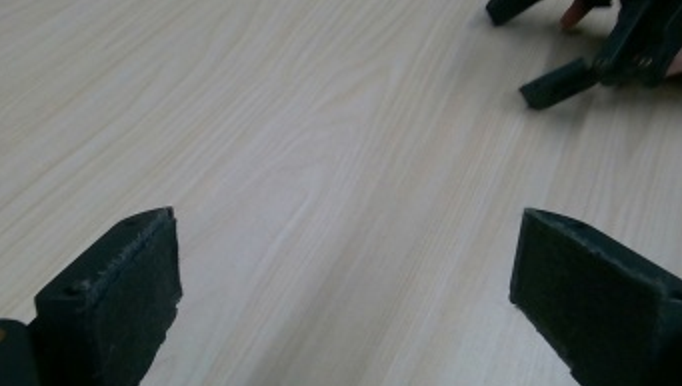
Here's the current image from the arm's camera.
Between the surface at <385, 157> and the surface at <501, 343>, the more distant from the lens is the surface at <385, 157>.
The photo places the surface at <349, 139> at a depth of 28.3 centimetres.
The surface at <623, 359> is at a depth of 7.2 centimetres.
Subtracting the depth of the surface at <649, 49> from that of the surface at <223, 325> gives -6.5 centimetres.
